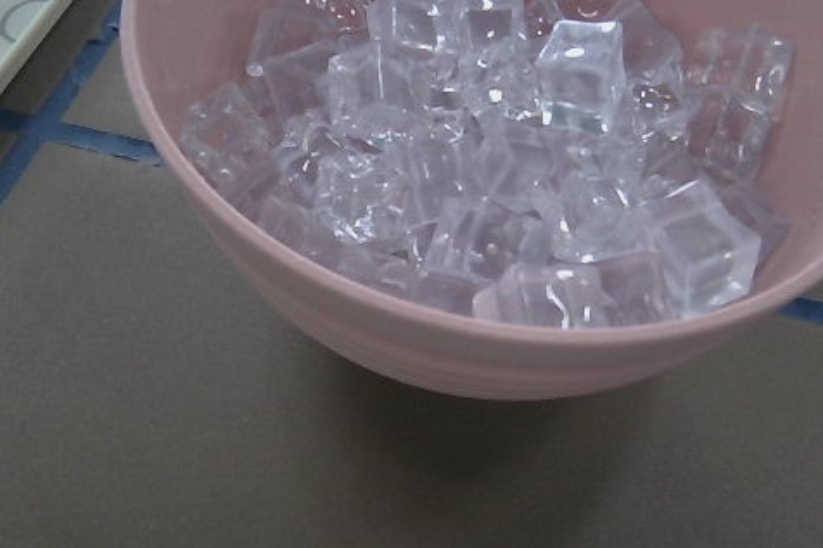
If the camera had to face the ice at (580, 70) squarely, which way would it rotate, right or left?
Right.
If a crop mistakenly cut the ice out of the photo, which half was removed, left or right?
Right.
